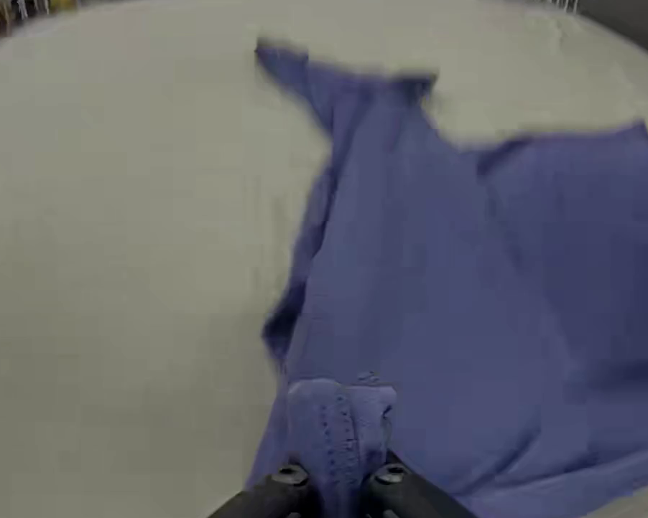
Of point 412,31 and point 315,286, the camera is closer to point 315,286.
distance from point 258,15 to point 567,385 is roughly 836 millimeters
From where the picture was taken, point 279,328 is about 233 millimeters away.
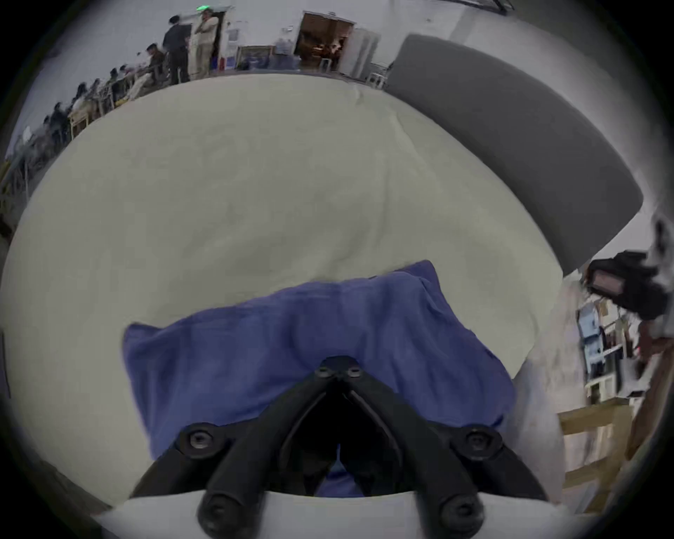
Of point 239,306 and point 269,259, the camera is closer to point 239,306.
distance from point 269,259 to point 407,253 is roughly 154 millimeters
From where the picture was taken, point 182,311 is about 136 millimeters away.
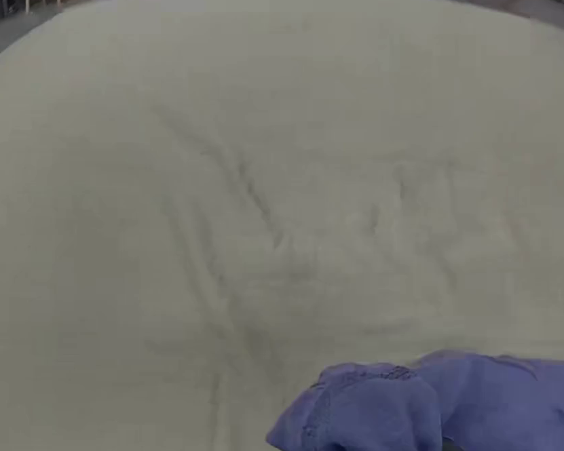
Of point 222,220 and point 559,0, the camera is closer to point 222,220.
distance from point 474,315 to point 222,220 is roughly 221 millimeters
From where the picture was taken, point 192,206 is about 355 millimeters away.
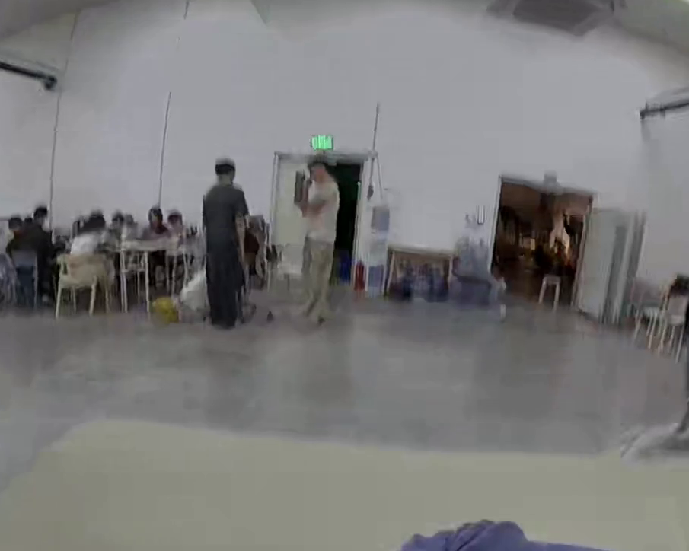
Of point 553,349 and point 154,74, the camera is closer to point 553,349.
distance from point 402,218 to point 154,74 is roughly 4971 millimeters
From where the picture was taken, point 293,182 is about 6811 millimeters away.
